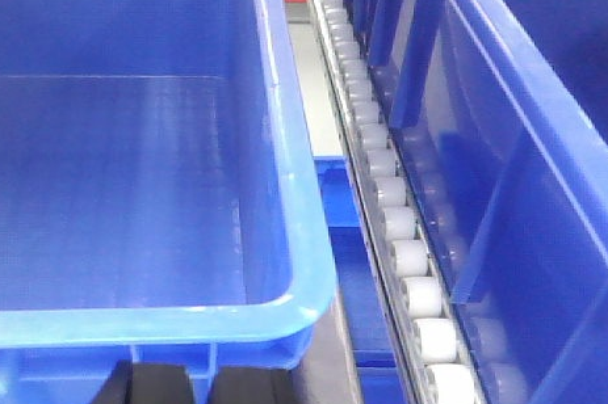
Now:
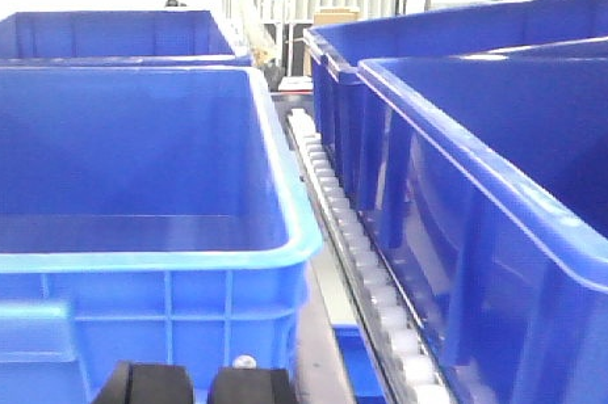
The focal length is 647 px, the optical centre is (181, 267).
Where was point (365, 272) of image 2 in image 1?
[372, 153]
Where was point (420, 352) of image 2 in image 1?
[428, 271]
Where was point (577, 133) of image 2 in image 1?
out of view
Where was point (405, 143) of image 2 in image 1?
[438, 9]
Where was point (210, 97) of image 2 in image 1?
out of view
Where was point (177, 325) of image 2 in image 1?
hidden
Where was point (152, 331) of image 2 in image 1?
hidden
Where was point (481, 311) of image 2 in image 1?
[510, 269]
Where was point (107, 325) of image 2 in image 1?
[62, 383]
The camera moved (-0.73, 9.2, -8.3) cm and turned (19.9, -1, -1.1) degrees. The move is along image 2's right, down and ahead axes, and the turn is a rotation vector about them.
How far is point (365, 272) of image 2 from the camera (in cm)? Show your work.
In image 1: (372, 153)
Lens distortion: small
Without the rotation = (372, 153) rotated by (-19.9, 1, 1.1) degrees = (385, 384)
Parallax in y = 384 - 272 = 112 px
Pixels from centre = 384 - 267 = 117 px
Depth = (focal length × move down - pixels from centre × move ahead) / parallax = (647 × 9.2 - 117 × (-8.3)) / 112 = (5952.4 - (-971.1)) / 112 = 6923.5 / 112 = 61.8 cm
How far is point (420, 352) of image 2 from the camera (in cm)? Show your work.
In image 1: (428, 271)
Lens distortion: small
Without the rotation = (428, 271) rotated by (-19.9, 1, 1.1) degrees = (456, 512)
Parallax in y = 512 - 352 = 160 px
Pixels from centre = 512 - 267 = 245 px
Depth = (focal length × move down - pixels from centre × move ahead) / parallax = (647 × 9.2 - 245 × (-8.3)) / 160 = (5952.4 - (-2033.5)) / 160 = 7985.9 / 160 = 49.9 cm
